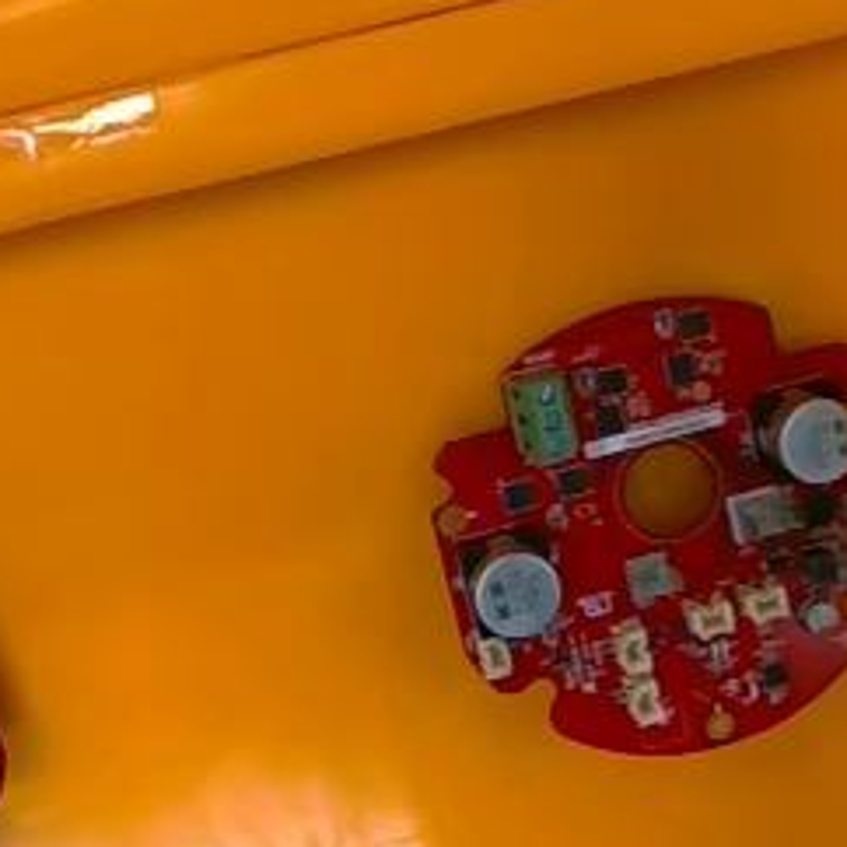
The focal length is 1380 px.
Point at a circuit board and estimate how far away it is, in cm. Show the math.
Location: (551, 540)
Opposite edges: (625, 310), (717, 748)
Size in the image = √((717 - 625)² + (748 - 310)²) = 448 px
True size ≈ 9.0 cm
Distance = focal length · true size / size in the image = 1380 · 9.0 / 448 = 27.7 cm
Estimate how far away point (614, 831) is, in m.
0.297
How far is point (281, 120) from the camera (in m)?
0.183
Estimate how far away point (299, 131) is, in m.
0.183
